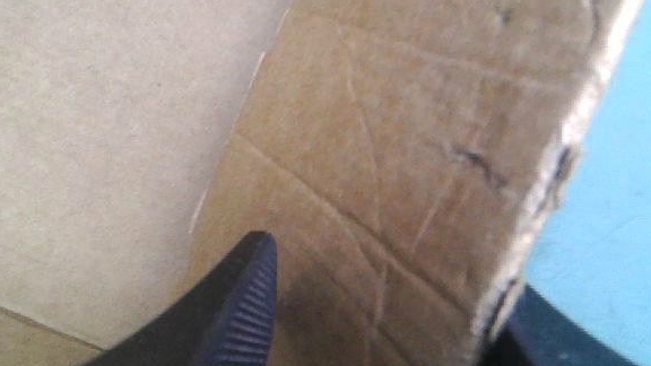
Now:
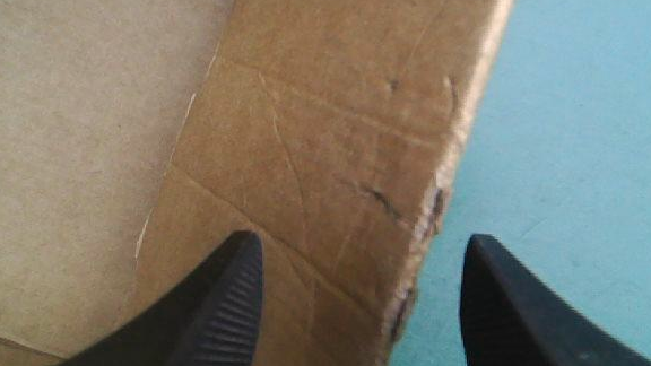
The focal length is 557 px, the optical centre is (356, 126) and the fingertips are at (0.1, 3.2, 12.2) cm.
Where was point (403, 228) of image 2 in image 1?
[509, 198]
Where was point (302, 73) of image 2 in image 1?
[386, 16]
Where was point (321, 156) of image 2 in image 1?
[403, 113]
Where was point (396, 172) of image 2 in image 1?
[502, 127]
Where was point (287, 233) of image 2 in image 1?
[356, 207]
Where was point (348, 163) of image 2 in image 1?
[438, 120]
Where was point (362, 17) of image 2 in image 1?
out of view
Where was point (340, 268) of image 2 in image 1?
[420, 249]
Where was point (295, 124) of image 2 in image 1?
[374, 78]
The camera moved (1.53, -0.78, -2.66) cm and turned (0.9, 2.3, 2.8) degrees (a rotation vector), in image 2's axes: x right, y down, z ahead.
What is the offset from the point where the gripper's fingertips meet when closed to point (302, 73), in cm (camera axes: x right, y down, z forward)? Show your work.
Same point in image 1: (386, 16)
Lens distortion: small
Corrected for the turn = (386, 16) rotated by (-0.9, -2.3, -2.8) degrees = (358, 24)
Shift in x = 358 - 302 = 56 px
Pixels from centre = 358 - 356 = 2 px
Depth = (focal length × move right - pixels from centre × move ahead) / shift = (557 × 1.53 - 2 × (-2.66)) / 56 = (852.21 - (-5.32)) / 56 = 857.53 / 56 = 15.3 cm
Right of the camera = (x - centre x) × depth / focal length = (302 - 356) × 15.3 / 557 = -1.5 cm
Down from the camera = (y - centre y) × depth / focal length = (73 - 126) × 15.3 / 557 = -1.5 cm
Offset = (right, down, depth) - fingertips = (-1.5, -1.5, 15.3) - (0.1, 3.2, 12.2) = (-1.6, -4.7, 3.1) cm
Between the fingers? no
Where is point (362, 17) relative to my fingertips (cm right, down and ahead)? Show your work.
Same point in image 1: out of view, so can't triangulate
Estimated depth ≈ 13.7 cm
Right of the camera = (x - centre x) × depth / focal length = (362 - 356) × 13.7 / 557 = 0.1 cm
Down from the camera = (y - centre y) × depth / focal length = (17 - 126) × 13.7 / 557 = -2.7 cm
Offset = (right, down, depth) - fingertips = (0.1, -2.7, 13.7) - (0.1, 3.2, 12.2) = (0.0, -5.9, 1.5) cm
Between the fingers? no
